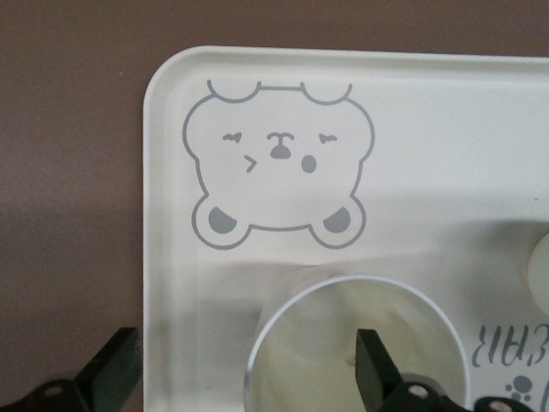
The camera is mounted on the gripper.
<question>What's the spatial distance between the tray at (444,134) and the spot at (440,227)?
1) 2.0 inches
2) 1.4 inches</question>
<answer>1</answer>
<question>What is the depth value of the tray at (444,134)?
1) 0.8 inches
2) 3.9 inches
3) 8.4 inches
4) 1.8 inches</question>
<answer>3</answer>
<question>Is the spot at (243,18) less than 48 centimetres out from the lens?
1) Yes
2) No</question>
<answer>1</answer>
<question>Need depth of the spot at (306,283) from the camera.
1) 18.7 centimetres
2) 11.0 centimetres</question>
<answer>1</answer>
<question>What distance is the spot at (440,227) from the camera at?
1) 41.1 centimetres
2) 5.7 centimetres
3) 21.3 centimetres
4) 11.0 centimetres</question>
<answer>3</answer>
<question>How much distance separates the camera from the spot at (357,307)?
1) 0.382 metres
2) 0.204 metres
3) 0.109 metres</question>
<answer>2</answer>
